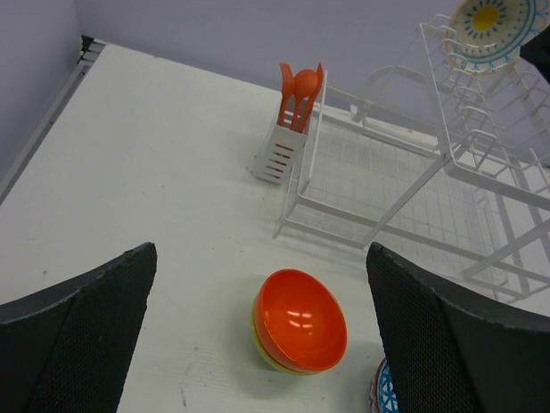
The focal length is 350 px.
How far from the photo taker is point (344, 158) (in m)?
0.660

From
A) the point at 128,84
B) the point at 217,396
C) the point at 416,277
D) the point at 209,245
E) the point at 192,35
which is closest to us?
the point at 416,277

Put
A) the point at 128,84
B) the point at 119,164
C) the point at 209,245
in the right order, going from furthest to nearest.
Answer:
the point at 128,84 → the point at 119,164 → the point at 209,245

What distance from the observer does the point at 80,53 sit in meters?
0.691

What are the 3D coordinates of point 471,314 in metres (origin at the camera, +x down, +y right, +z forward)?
(0.023, 0.041, 0.072)

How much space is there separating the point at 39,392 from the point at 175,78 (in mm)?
666

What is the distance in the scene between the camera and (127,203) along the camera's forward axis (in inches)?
18.75

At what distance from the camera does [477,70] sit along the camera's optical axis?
50.3 cm

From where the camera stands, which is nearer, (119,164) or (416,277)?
(416,277)

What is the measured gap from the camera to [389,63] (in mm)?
687

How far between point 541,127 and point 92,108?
65.5 centimetres

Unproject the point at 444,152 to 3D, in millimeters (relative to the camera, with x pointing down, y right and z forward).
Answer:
(-54, 169, 345)

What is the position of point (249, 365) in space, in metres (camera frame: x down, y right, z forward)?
(0.182, -0.030, 0.395)

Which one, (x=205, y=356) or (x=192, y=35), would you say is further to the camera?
(x=192, y=35)

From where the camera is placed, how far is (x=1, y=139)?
0.493 meters

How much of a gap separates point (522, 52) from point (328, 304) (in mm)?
364

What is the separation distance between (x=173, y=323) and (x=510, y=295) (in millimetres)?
537

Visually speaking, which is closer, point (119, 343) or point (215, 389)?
point (119, 343)

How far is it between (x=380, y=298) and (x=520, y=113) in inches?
32.46

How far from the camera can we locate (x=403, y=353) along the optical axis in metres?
0.104

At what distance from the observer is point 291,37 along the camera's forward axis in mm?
662

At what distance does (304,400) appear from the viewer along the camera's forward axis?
1.272 ft

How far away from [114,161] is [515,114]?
0.809 meters
